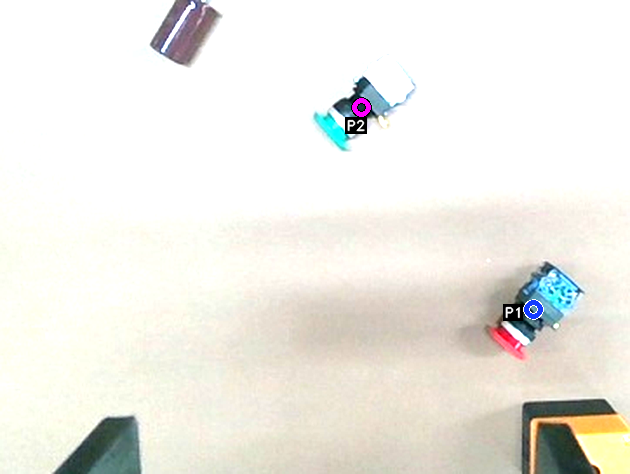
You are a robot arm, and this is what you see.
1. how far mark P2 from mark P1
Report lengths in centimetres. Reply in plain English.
As the crow flies, mark P2 to mark P1 is 22 centimeters.
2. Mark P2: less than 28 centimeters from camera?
no
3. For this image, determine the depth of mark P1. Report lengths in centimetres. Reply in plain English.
As far as I can tell, mark P1 is 54 centimeters from the camera.
